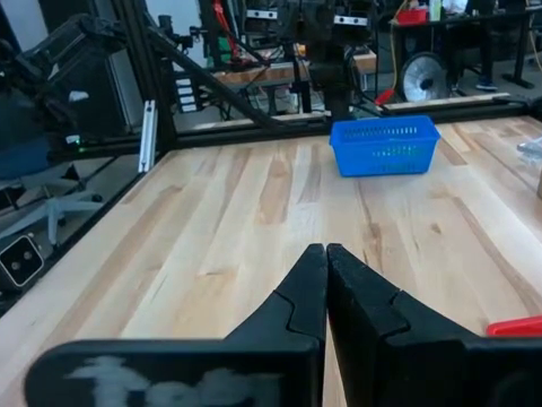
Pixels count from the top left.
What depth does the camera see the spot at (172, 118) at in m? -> 0.759 m
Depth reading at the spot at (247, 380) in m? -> 0.035 m
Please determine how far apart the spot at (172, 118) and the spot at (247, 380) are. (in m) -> 0.773 m
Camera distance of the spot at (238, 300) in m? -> 0.347 m
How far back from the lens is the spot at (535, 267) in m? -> 0.315 m
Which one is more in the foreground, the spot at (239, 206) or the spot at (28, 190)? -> the spot at (239, 206)
